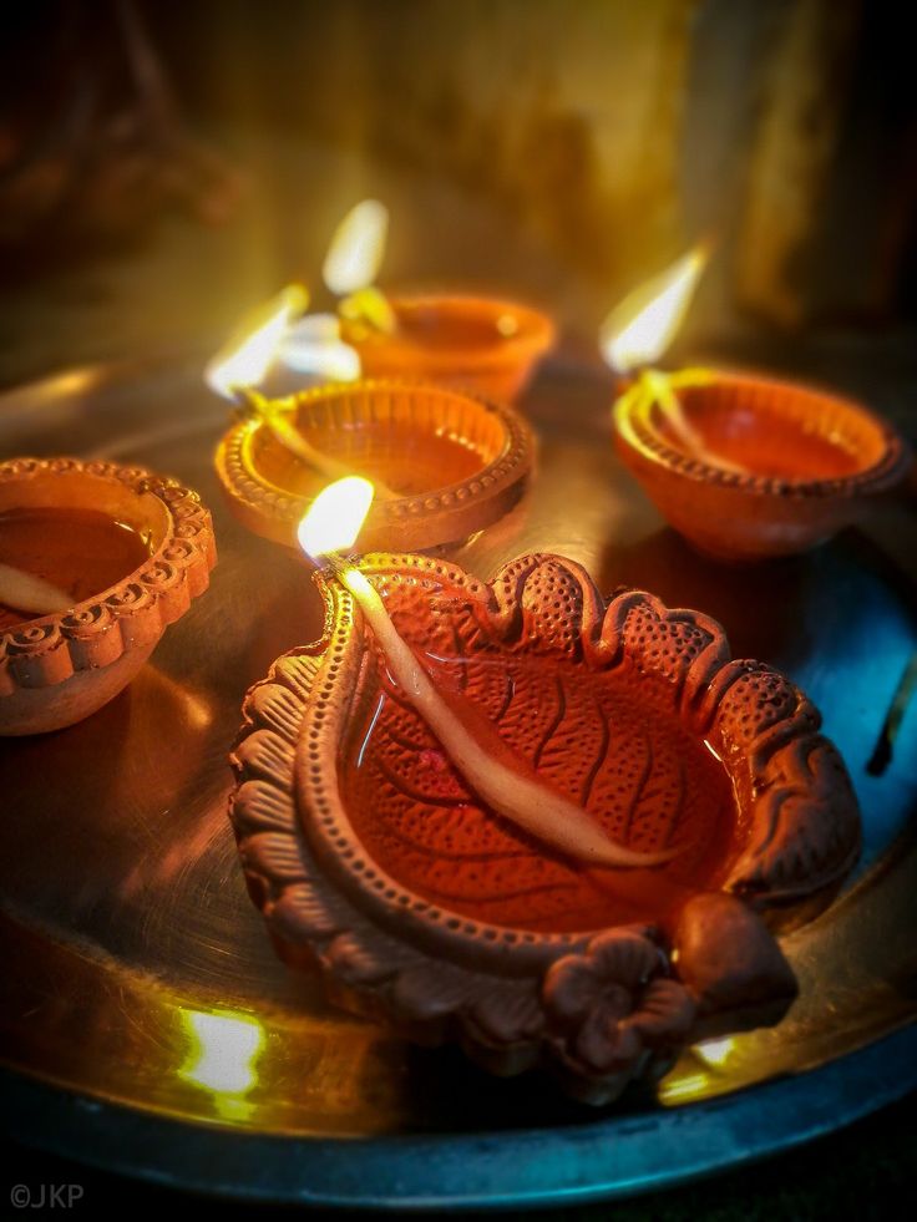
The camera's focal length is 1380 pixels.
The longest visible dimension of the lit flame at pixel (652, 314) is 0.03 metres.
